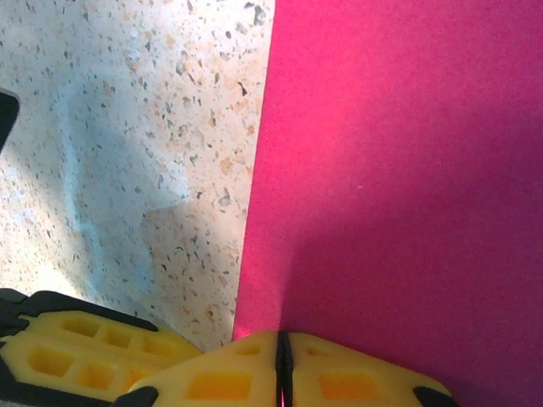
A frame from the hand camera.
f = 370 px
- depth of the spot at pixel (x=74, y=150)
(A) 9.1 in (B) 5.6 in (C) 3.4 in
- (B) 5.6 in
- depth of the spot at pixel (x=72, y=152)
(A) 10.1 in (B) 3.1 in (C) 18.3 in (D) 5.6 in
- (D) 5.6 in
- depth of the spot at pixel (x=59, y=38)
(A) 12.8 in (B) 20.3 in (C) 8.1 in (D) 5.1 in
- (D) 5.1 in
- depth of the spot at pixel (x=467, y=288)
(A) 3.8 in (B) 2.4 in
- (B) 2.4 in
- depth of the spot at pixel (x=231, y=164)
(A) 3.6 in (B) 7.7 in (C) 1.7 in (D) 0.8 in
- (A) 3.6 in
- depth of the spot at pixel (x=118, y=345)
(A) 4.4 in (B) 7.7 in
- (A) 4.4 in
